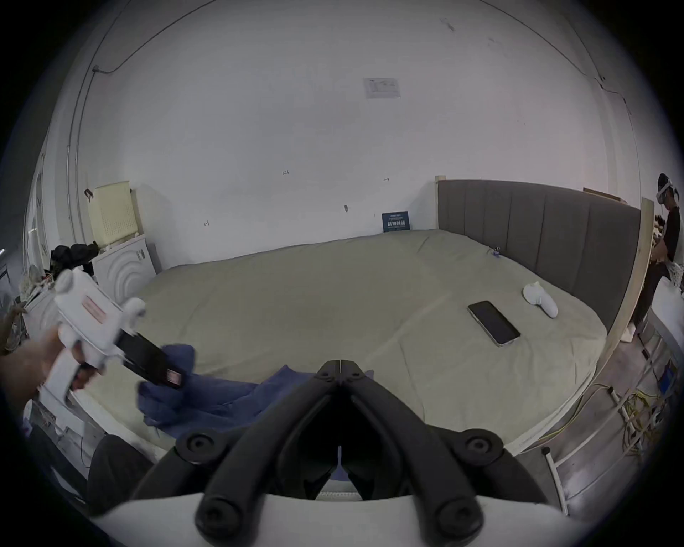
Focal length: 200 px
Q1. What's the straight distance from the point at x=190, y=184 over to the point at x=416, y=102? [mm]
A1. 1618 millimetres

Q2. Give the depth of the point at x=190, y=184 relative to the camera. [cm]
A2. 107.4 centimetres

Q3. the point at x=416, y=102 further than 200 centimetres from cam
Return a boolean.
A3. False

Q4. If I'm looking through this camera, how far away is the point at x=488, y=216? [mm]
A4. 661 millimetres

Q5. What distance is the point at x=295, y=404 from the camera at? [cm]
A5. 6.8 centimetres

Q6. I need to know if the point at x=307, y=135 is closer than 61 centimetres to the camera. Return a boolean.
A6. False

